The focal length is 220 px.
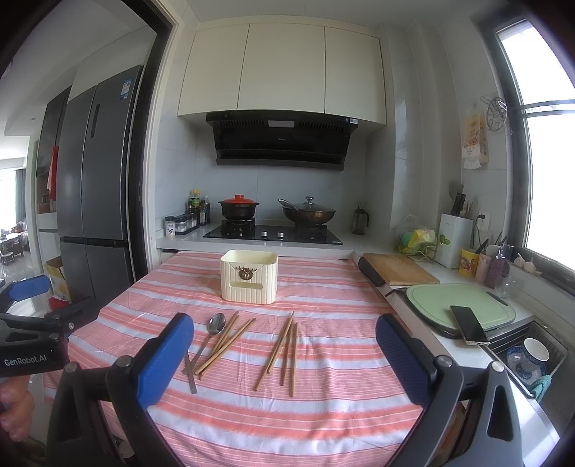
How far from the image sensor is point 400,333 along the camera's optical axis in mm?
88

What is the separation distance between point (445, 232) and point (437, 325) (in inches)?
26.81

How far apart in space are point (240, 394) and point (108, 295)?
132.5 cm

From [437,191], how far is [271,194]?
3.638 ft

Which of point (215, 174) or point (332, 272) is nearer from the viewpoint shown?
point (332, 272)

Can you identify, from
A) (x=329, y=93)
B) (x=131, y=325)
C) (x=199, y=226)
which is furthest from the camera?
(x=199, y=226)

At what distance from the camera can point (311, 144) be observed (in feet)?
4.341

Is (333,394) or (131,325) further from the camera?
(131,325)

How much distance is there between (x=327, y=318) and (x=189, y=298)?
1.352 ft

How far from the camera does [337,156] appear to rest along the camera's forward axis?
54.21 inches

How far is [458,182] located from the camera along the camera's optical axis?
34.24 inches

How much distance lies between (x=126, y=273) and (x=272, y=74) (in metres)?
1.445

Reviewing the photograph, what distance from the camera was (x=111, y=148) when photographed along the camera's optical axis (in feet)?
2.830

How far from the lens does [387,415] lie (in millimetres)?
259

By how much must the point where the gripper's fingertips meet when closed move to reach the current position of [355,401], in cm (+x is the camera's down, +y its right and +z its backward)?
(23.0, 12.3, -17.4)

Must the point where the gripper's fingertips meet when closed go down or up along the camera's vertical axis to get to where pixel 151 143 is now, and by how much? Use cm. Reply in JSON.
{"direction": "up", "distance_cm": 56.2}

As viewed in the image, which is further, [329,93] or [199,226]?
[199,226]

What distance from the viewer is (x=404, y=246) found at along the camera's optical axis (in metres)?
1.008

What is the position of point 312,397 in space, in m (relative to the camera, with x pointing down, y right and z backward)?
(0.257, 0.050, -0.317)

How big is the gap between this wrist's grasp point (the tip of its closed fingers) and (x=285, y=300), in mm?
544

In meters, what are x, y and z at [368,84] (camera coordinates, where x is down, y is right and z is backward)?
(-1.002, 0.517, -1.004)

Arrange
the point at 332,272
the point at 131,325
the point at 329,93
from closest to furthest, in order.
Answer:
the point at 131,325 → the point at 332,272 → the point at 329,93

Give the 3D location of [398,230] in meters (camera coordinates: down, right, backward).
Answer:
(-0.098, 0.619, -1.078)

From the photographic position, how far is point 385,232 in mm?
1172

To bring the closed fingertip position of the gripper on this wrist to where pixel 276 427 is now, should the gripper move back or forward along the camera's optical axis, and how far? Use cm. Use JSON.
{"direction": "forward", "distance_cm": 12.2}

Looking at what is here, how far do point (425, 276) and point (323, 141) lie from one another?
41.11 inches

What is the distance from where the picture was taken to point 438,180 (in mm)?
896
